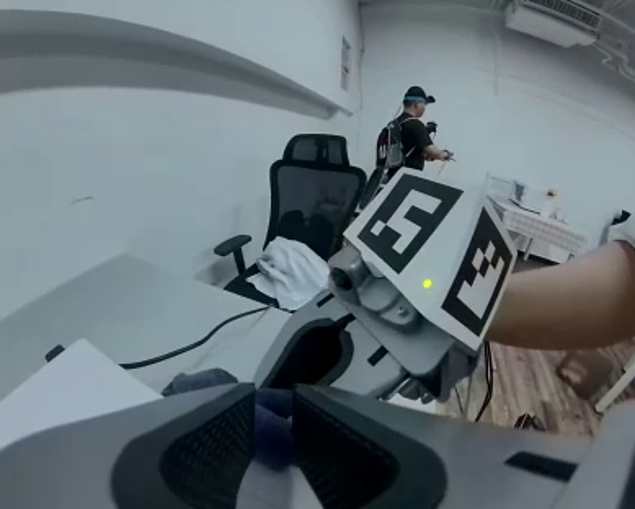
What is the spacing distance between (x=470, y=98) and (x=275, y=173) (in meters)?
2.912

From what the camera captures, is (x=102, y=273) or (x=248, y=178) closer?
(x=102, y=273)

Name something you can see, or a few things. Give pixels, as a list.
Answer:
- person (412, 132)
- cloth (271, 428)

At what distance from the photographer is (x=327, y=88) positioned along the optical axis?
192.8 cm

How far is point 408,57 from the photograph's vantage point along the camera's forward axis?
260.6 centimetres

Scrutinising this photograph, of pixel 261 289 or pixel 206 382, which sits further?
pixel 261 289

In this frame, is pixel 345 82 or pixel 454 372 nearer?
pixel 454 372

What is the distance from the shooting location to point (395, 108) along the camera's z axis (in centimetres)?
289.8

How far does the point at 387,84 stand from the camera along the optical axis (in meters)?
2.801

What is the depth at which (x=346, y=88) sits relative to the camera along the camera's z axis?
2.489 m

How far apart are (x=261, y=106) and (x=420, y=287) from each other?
157.9cm

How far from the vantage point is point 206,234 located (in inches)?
44.61

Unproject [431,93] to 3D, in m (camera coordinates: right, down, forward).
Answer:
(1.452, -1.965, 2.715)

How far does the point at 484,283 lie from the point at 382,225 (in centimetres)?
6.2

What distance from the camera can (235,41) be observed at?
2.696 feet

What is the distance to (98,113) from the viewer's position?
0.516 m

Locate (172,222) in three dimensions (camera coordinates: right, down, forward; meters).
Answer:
(-0.596, -0.141, 0.910)

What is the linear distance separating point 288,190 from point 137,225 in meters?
0.761
